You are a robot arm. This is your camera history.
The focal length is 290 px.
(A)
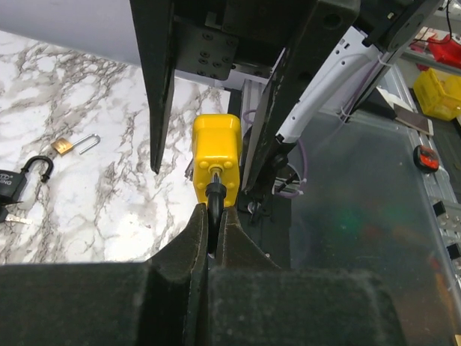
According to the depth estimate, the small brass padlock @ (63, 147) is 55.2 cm from the camera.
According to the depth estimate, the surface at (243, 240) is 9.7 cm from the camera.
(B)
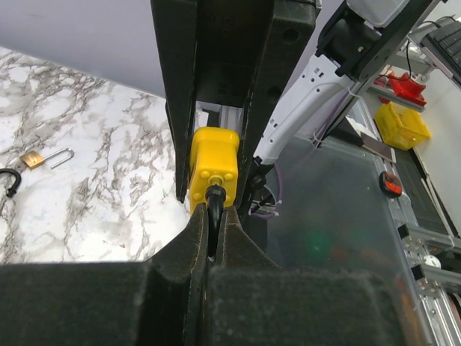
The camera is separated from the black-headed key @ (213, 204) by 14.1 cm.
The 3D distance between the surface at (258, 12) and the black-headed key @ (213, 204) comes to 9.7 cm.
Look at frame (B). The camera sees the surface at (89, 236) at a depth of 48.7 cm.
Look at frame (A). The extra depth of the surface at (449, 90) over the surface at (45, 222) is 205.5 cm.
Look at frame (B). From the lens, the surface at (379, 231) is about 73.8 cm away.
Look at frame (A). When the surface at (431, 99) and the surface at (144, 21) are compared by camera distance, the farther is the surface at (431, 99).
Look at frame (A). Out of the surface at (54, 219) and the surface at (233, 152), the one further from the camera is the surface at (54, 219).
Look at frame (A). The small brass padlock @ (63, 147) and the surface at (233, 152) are 51.0 cm apart.
